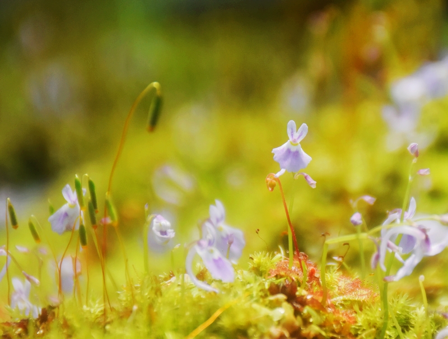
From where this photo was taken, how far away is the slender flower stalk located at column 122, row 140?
Maybe 0.050 metres.
